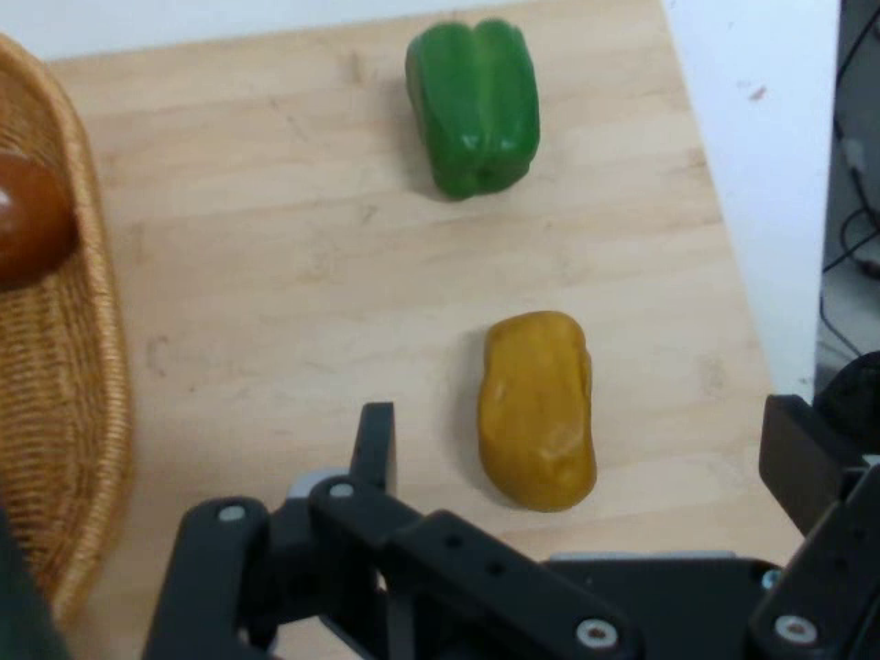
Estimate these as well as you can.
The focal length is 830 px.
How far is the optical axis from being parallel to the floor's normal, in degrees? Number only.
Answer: 22
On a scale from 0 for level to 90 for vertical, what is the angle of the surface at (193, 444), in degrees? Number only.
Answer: 0
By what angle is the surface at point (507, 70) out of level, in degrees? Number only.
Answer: 11
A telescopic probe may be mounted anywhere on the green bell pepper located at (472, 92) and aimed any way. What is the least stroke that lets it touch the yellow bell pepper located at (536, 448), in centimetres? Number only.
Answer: 8.4
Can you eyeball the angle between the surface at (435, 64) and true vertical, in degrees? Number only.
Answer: 75
